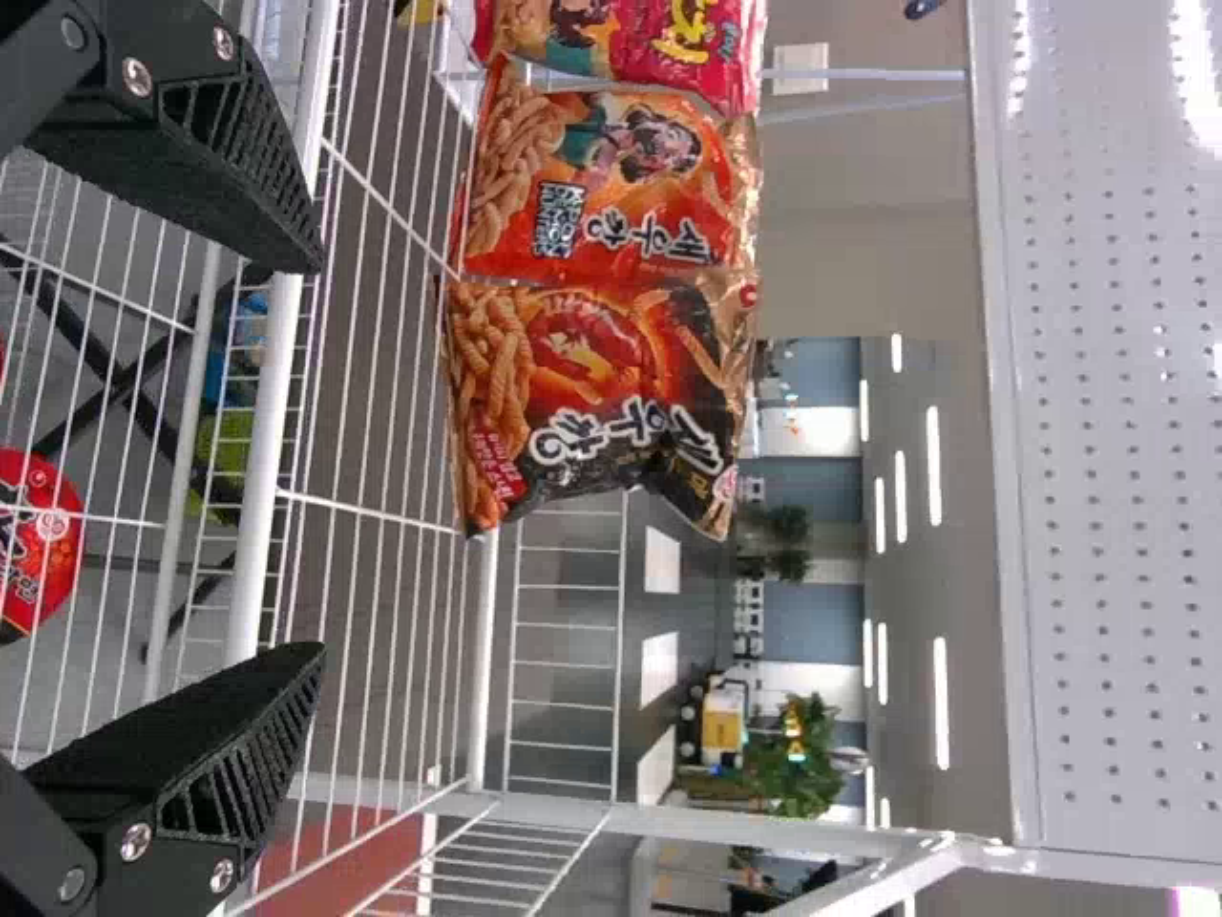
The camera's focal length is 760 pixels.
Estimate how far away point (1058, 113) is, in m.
0.519
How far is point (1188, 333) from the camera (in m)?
0.477
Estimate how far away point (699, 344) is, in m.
0.440
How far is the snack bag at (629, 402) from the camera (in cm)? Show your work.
Physical size ≈ 17.5 cm
Edge pixels: (454, 397), (742, 406)
Size in the image = √((742 - 454)² + (406 - 397)²) = 288 px
Distance from the camera = focal length · physical size / size in the image = 760 · 17.5 / 288 = 46.2 cm
